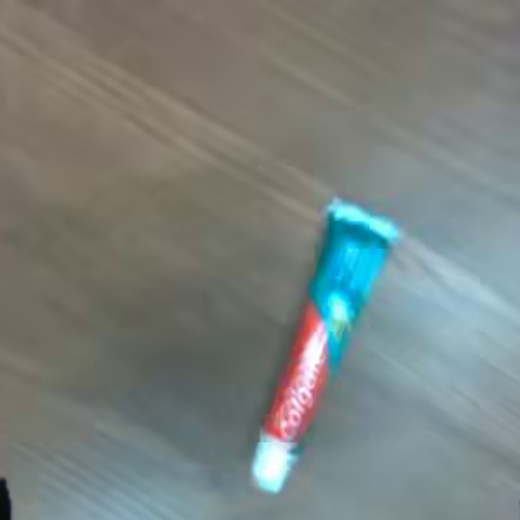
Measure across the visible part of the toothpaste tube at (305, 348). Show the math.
Real size ≈ 15.0 cm
Opposite edges: (250, 471), (367, 211)
Apparent size = sqrt((367 - 250)^2 + (471 - 211)^2) = 285 px
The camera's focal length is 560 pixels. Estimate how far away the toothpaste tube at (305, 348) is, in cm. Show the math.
Distance from the camera = focal length * real size / apparent size = 560 * 15.0 / 285 = 29.5 cm
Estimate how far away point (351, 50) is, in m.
0.285
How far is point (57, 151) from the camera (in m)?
0.298
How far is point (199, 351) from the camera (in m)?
0.299
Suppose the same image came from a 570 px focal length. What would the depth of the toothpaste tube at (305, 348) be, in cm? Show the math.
Distance from the camera = focal length * real size / apparent size = 570 * 15.0 / 285 = 30.0 cm
